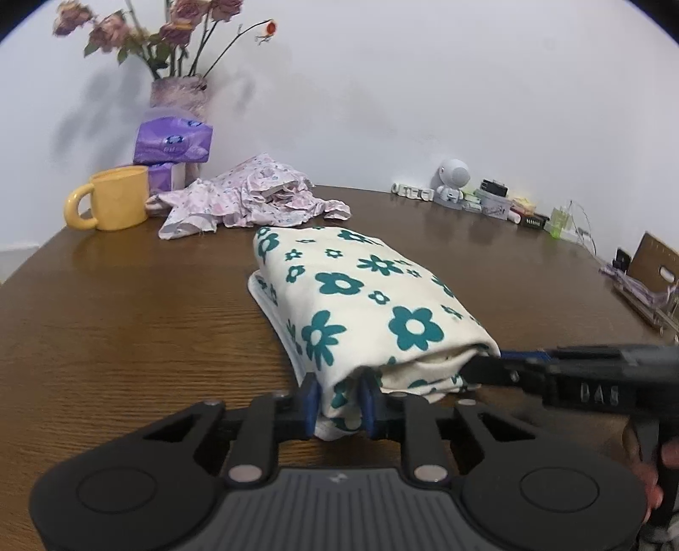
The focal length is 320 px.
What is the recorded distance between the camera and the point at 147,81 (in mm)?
484

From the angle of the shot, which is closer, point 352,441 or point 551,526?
point 551,526

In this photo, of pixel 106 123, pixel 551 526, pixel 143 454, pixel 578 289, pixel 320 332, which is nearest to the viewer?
pixel 551 526

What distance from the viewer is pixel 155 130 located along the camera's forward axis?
0.391 m

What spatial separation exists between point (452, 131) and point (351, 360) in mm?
838

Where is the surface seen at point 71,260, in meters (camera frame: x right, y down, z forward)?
(-0.321, -0.057, 0.275)

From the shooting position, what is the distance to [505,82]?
2.157ft

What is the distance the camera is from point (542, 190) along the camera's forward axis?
2.926ft

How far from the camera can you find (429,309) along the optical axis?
0.175 meters

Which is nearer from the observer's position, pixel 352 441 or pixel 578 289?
pixel 352 441

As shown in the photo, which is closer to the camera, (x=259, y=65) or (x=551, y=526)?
(x=551, y=526)

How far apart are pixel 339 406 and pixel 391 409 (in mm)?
39

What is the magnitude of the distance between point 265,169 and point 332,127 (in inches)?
11.03

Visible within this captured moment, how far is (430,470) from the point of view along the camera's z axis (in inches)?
2.40

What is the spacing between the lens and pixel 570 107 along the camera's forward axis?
28.26 inches

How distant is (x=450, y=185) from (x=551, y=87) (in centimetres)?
58.1

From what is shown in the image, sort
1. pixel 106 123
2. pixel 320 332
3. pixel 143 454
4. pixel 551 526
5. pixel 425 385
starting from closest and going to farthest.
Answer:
pixel 551 526 < pixel 143 454 < pixel 320 332 < pixel 425 385 < pixel 106 123

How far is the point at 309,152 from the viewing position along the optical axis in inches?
27.32

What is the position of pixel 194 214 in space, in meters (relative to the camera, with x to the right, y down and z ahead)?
(-0.182, -0.118, 0.357)

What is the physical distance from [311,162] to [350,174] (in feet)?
0.348

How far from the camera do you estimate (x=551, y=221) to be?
0.852 meters

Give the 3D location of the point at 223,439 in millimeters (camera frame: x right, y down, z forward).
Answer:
(-34, 39, 83)

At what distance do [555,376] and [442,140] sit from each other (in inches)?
31.50
